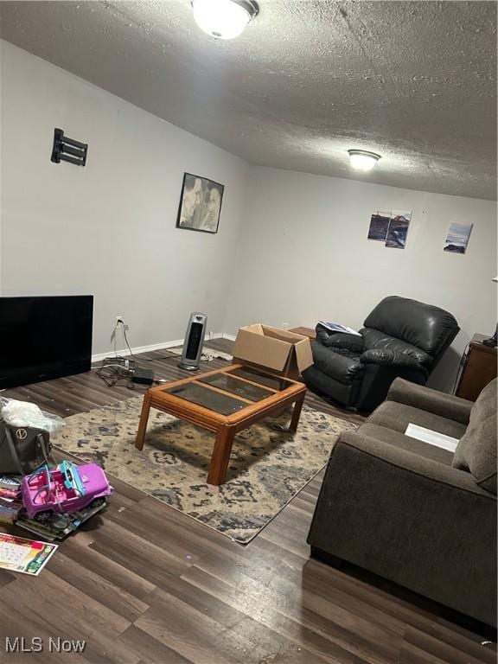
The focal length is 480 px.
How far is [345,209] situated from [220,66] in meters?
3.20

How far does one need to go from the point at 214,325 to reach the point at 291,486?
3.66 m

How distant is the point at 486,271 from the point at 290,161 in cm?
236

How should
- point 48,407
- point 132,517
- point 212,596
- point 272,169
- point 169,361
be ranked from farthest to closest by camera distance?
point 272,169
point 169,361
point 48,407
point 132,517
point 212,596

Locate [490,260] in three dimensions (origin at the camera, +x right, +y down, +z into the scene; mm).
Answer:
(2497, -737, 4977)

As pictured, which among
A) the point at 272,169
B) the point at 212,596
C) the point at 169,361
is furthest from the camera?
the point at 272,169

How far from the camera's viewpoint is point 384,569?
6.84 feet

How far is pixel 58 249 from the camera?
3.73m

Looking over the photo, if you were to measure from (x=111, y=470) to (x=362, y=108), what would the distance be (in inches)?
101

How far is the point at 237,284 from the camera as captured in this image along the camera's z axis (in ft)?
20.8

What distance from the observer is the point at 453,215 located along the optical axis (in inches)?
201

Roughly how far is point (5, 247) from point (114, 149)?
1264 millimetres

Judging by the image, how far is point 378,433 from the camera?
8.67ft

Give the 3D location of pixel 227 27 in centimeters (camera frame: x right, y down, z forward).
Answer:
(-9, -127, 200)

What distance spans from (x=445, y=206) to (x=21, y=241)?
4.15m

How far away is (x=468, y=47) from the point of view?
1897 millimetres

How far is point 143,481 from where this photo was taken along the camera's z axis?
2.58m

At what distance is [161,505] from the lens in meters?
2.40

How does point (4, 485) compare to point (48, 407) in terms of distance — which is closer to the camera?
point (4, 485)

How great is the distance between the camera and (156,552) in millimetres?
2068

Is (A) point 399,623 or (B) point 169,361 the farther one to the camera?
(B) point 169,361

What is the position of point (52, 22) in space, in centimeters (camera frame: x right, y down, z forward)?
(-104, -164, 255)

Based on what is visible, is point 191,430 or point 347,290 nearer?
point 191,430
